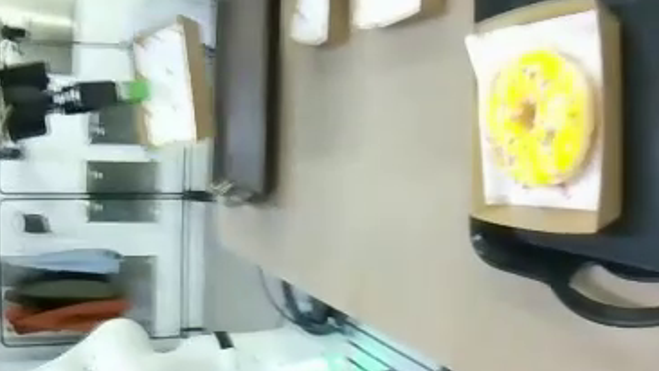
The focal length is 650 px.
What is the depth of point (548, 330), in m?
0.446
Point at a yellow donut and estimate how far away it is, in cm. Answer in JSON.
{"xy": [541, 103], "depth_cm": 39.7}
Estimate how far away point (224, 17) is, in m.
1.182
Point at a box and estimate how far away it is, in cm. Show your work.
Location: (168, 56)
Edge pixels: (167, 25), (178, 143)
Apparent size = √((178 − 167)² + (143 − 25)²) = 119 px
Actual size ≈ 13.8 cm
Distance = focal length × actual size / apparent size = 650 × 13.8 / 119 = 75.4 cm
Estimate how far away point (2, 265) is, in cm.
405.7
